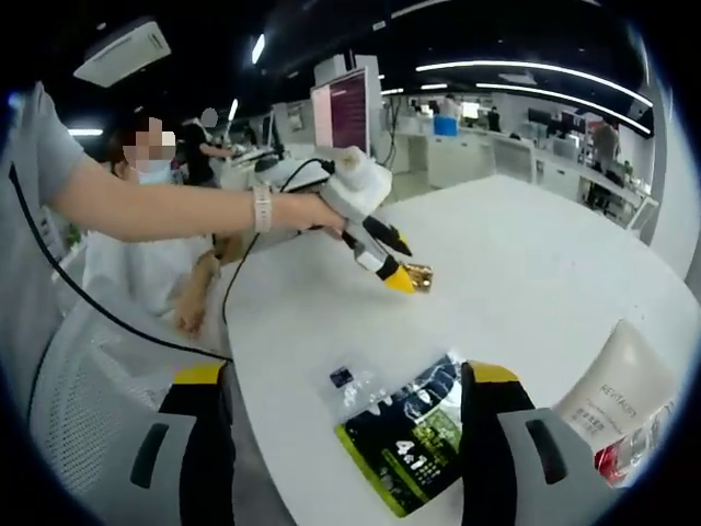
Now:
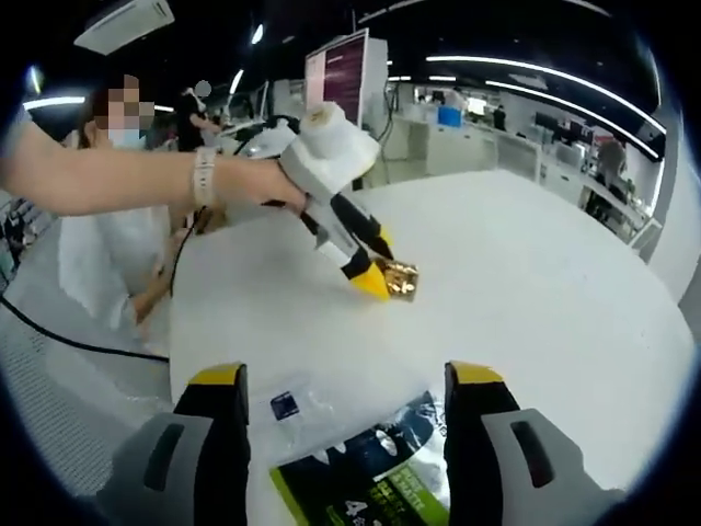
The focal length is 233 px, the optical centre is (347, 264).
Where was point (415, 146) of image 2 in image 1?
[415, 158]
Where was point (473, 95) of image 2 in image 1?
[466, 100]
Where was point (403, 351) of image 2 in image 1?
[425, 329]
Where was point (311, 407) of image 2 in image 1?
[362, 375]
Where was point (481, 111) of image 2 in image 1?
[475, 114]
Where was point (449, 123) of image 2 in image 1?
[446, 133]
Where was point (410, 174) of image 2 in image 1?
[414, 187]
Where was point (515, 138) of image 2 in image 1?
[509, 140]
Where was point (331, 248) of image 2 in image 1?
[367, 257]
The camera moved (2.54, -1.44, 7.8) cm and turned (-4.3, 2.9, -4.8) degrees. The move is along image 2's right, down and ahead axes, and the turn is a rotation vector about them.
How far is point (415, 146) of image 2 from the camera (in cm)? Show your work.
In image 1: (415, 158)
Lens distortion: too large to triangulate
Depth by eye ≈ 303.9 cm
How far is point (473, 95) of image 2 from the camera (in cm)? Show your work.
In image 1: (466, 100)
Lens distortion: too large to triangulate
Depth by eye ≈ 352.4 cm
